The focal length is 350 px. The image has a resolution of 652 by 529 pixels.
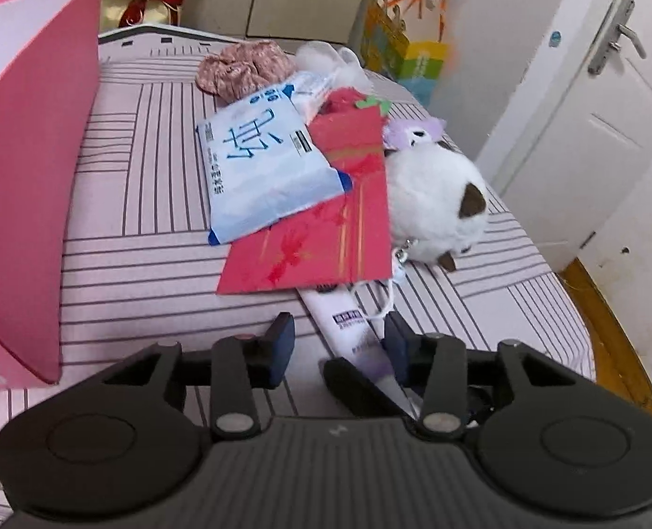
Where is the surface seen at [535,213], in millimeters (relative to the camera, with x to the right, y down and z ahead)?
(609, -140, 891)

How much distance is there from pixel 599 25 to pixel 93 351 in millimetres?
880

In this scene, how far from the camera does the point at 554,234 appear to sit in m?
1.052

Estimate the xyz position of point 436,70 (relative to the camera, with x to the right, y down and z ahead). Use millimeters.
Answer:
(244, -425, 666)

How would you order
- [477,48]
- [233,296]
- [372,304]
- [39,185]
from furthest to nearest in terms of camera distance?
1. [477,48]
2. [372,304]
3. [233,296]
4. [39,185]

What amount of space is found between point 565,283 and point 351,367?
1.647m

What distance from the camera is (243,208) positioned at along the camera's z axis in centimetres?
19.2

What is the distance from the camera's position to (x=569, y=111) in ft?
1.948

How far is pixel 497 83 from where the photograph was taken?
0.568 meters

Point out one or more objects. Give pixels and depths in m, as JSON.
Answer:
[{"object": "tabletop", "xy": [143, 250], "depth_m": 0.178}]

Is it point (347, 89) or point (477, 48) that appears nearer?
point (347, 89)

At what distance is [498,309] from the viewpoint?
0.744ft

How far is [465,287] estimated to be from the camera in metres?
0.230

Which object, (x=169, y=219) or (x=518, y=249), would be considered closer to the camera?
(x=169, y=219)

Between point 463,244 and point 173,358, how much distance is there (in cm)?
16.9

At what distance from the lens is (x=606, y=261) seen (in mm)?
1178

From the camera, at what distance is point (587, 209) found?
3.262ft

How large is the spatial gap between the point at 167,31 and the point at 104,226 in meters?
0.376
